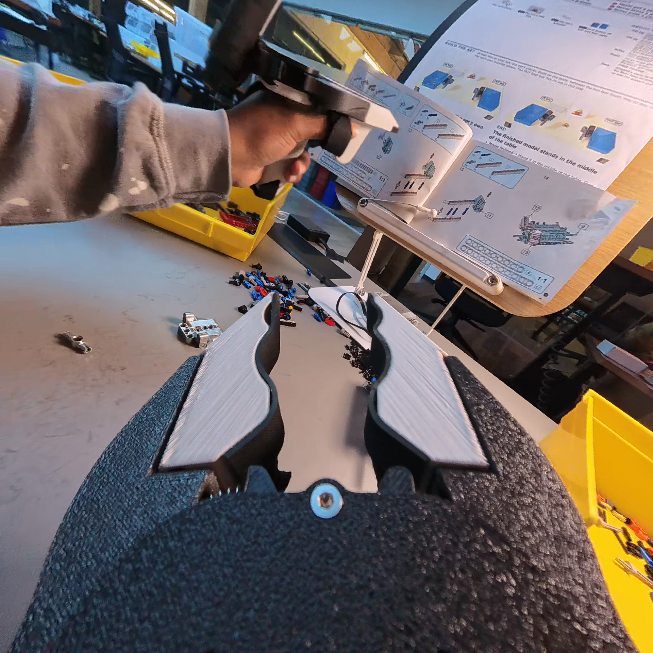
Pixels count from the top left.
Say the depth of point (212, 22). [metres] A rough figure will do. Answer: 4.57
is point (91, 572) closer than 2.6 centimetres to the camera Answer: No.
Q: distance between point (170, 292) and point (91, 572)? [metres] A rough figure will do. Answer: 0.31
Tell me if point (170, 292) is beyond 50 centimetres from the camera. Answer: No.
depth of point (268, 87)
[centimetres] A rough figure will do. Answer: 22
